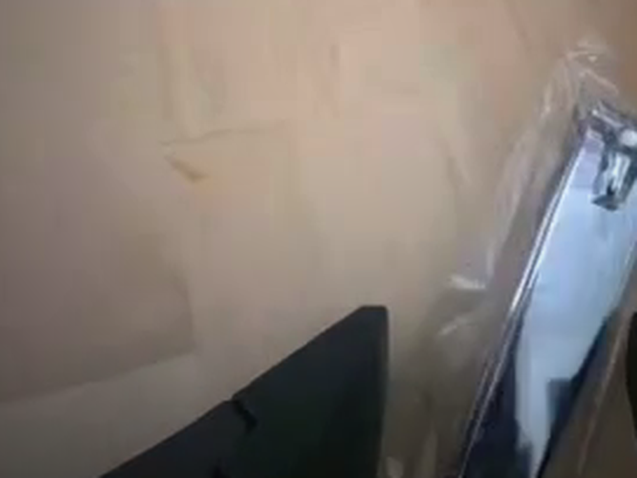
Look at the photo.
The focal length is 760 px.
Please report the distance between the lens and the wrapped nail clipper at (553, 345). 0.106 m
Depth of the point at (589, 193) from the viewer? 0.110 m
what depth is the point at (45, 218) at 0.117 m
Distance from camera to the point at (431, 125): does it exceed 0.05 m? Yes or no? yes
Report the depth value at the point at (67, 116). 0.121 m
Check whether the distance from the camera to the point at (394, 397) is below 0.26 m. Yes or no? yes
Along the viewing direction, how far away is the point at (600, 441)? 0.106 m
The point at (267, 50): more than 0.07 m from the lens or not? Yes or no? yes
